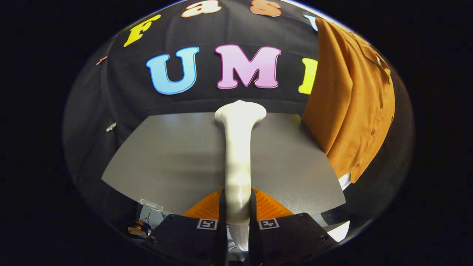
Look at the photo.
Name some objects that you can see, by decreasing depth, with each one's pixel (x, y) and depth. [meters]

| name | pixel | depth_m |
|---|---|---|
| pink letter M | [264, 60] | 0.512 |
| blue letter U | [161, 82] | 0.506 |

